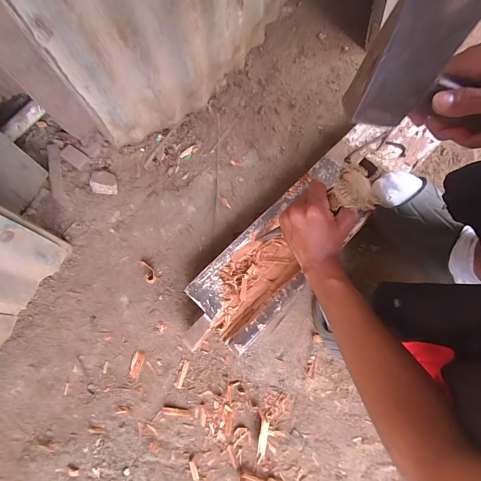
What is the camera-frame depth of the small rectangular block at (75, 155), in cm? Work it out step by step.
Edges: (63, 148), (86, 165)
True size across the view ≈ 6.0 cm
Size in pixels = √((86 − 63)² + (165 − 148)²) = 29 px
Focal length ≈ 300 px
Distance = focal length × true size ÷ size in pixels = 300 × 6.0 ÷ 29 = 62.1 cm
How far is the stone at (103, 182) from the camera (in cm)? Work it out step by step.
Edges: (89, 182), (117, 182)
True size across the view ≈ 5.7 cm
Size in pixels = 117 − 89 = 28 px
Distance = focal length × true size ÷ size in pixels = 300 × 5.7 ÷ 28 = 61.1 cm
